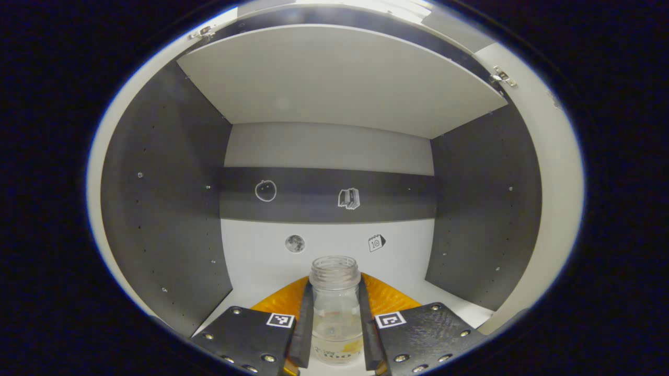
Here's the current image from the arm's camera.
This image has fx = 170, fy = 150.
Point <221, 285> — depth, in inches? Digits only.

9.3

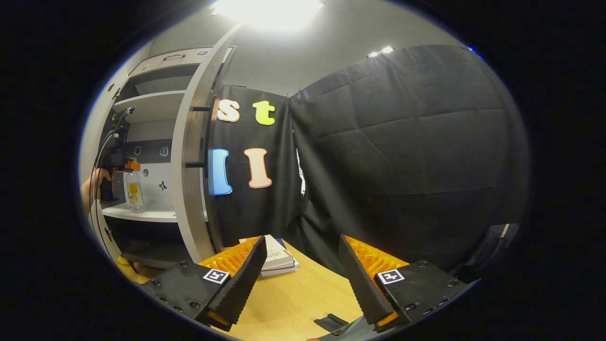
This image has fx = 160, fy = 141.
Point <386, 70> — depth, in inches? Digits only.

22.1

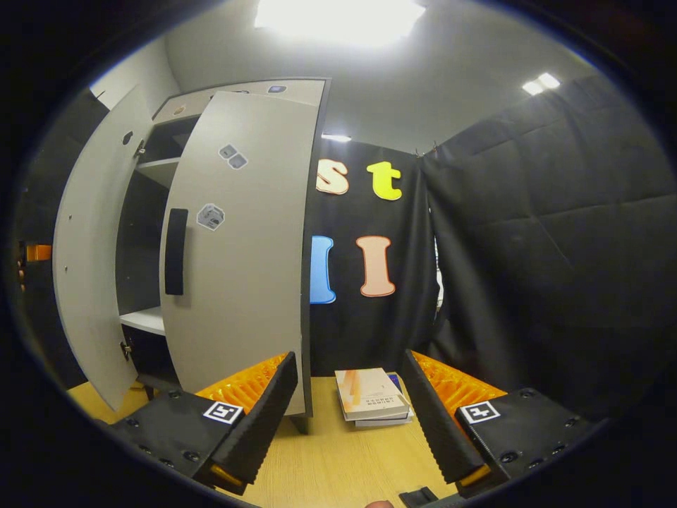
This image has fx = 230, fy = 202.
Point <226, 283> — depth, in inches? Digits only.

13.7

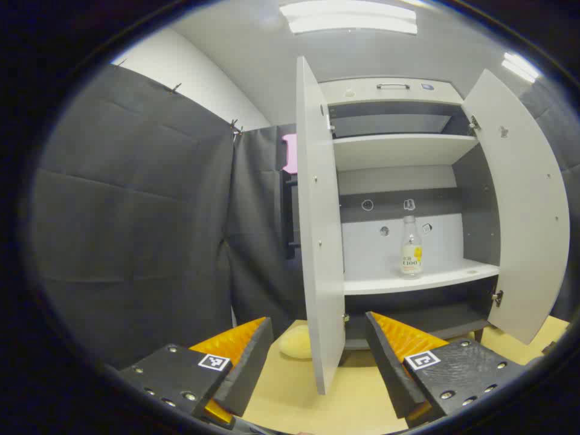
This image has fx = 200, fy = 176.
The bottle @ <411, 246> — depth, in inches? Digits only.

18.0

